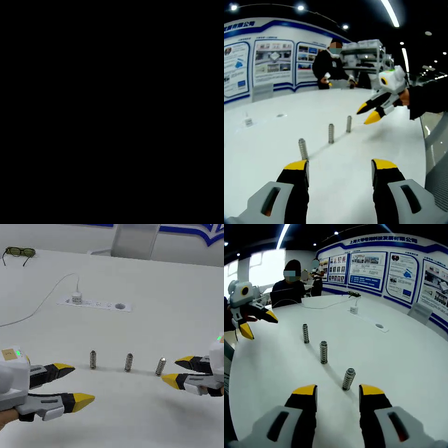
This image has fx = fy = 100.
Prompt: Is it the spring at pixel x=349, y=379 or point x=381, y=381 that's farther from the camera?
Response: point x=381, y=381

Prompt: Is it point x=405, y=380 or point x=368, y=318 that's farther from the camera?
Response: point x=368, y=318

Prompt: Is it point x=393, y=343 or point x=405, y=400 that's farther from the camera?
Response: point x=393, y=343

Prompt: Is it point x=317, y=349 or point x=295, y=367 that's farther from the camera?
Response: point x=317, y=349

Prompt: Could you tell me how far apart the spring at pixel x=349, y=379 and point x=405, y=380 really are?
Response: 15.8 cm

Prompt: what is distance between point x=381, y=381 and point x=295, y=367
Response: 19.3 cm

